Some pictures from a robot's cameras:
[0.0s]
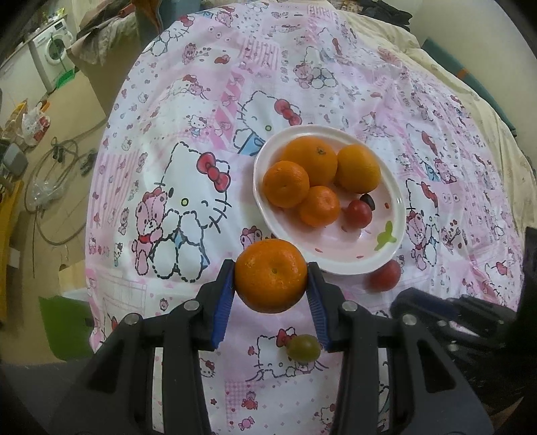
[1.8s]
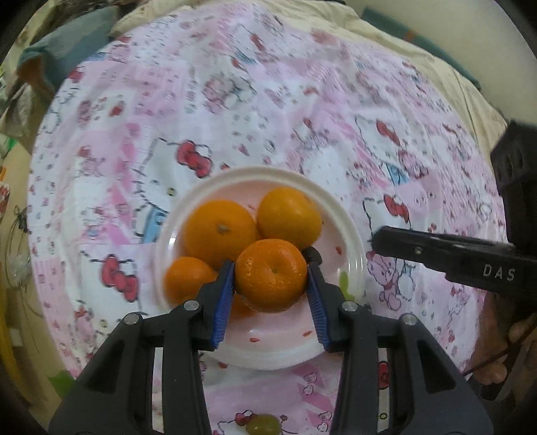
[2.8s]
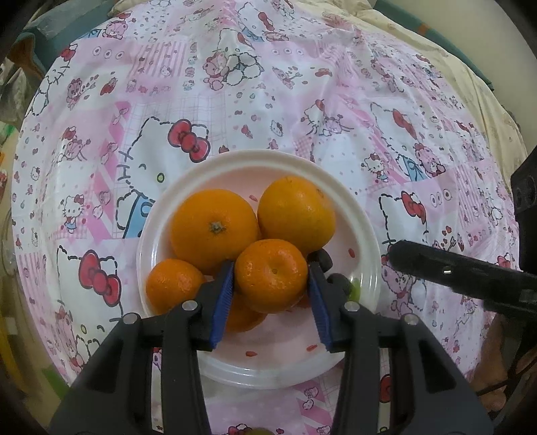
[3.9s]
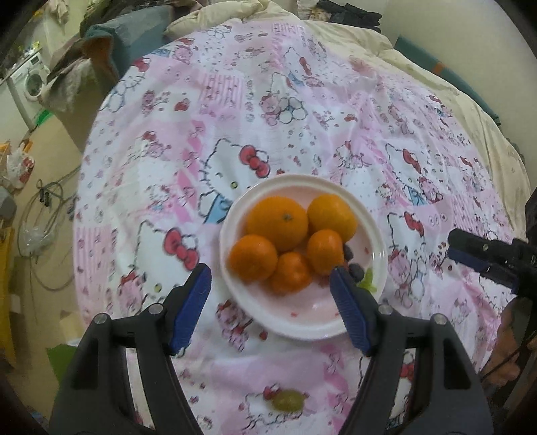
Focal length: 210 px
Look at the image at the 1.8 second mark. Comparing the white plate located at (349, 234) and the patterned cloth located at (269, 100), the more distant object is the patterned cloth.
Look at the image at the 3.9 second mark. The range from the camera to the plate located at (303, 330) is 177 mm.
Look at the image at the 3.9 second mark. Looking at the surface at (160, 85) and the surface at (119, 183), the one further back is the surface at (160, 85).
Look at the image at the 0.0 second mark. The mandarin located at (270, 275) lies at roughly 101 mm from the camera.
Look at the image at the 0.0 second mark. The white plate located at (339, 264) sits 189 mm from the camera.
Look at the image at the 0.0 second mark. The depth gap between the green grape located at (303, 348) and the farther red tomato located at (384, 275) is 39 mm.
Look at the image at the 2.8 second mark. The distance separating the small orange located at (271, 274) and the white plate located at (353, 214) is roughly 115 mm.
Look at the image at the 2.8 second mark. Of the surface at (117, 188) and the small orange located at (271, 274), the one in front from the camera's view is the small orange located at (271, 274).
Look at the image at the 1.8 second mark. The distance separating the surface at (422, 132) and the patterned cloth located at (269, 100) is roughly 295 mm.
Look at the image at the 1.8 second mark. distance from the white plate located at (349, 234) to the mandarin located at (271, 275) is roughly 134 mm
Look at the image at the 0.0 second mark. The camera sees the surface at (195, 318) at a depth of 70 mm.
